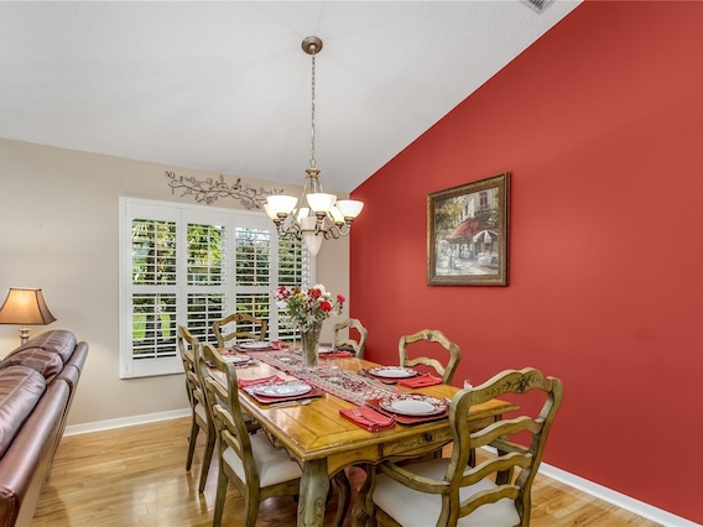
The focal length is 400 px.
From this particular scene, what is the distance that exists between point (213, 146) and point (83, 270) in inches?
63.3

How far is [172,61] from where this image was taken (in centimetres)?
273

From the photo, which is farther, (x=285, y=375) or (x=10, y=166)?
(x=10, y=166)

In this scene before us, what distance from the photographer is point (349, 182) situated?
480 centimetres

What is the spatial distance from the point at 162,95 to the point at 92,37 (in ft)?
2.05

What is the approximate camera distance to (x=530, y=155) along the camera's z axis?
9.82 feet

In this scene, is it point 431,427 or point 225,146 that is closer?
point 431,427

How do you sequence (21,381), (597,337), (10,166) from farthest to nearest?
(10,166)
(597,337)
(21,381)

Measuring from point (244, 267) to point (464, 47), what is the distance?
2.91 m

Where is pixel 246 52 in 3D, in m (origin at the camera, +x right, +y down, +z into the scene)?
(-0.72, -1.46, 2.74)

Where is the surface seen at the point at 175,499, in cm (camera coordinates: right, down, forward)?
(-108, 145, 243)

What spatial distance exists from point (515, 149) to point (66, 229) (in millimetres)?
3845

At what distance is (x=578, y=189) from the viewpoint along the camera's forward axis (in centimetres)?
269

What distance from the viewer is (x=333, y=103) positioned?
3.40m

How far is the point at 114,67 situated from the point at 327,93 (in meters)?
1.53

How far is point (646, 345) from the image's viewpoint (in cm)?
234

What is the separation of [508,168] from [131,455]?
368cm

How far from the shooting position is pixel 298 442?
1439mm

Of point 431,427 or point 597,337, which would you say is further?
point 597,337

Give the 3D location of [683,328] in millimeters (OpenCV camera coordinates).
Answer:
(1843, 360, 2187)

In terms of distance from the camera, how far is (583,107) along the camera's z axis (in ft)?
8.77

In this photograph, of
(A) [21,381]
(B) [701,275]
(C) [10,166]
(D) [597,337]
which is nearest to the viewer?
(A) [21,381]

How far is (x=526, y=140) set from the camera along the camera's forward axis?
9.90 ft
